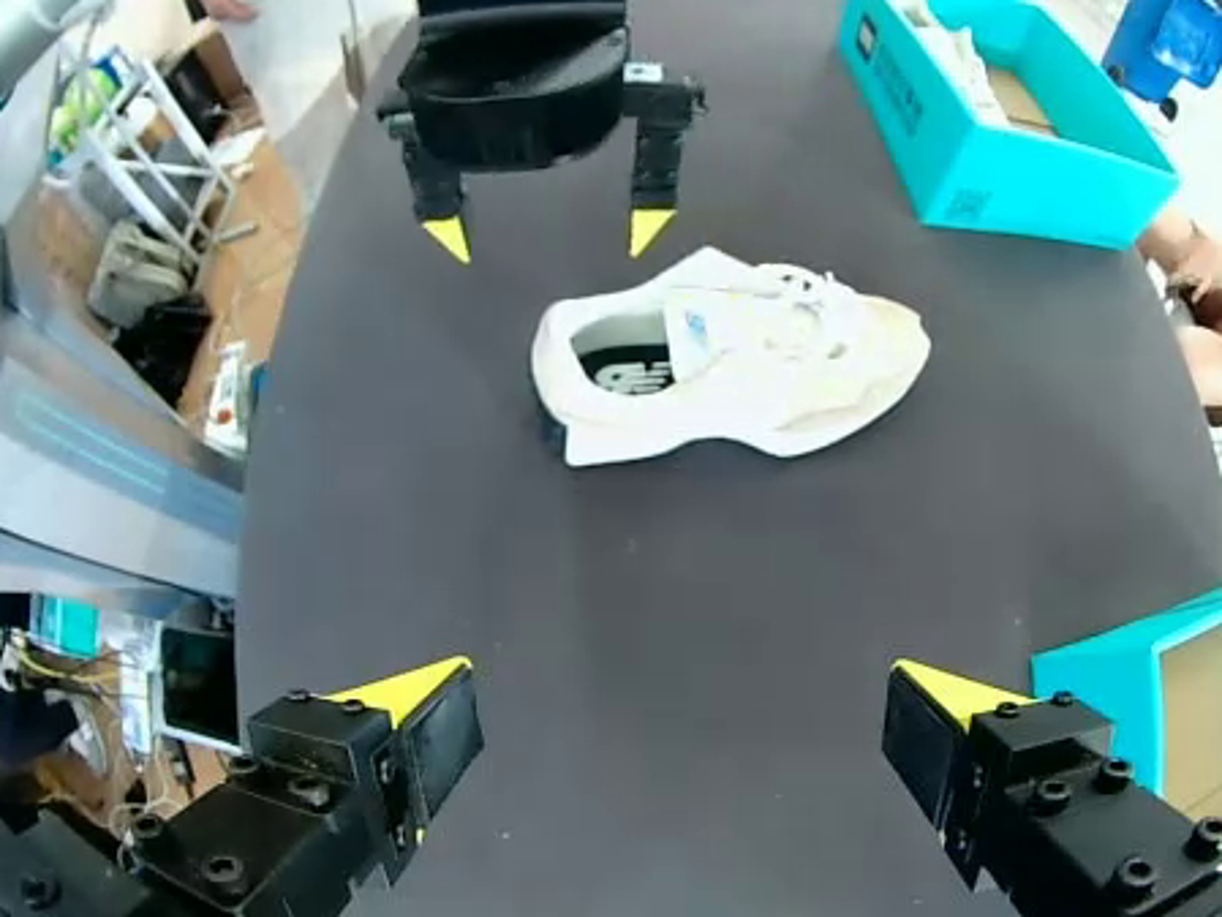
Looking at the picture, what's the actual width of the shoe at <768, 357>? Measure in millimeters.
125
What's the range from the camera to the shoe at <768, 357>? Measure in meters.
0.336
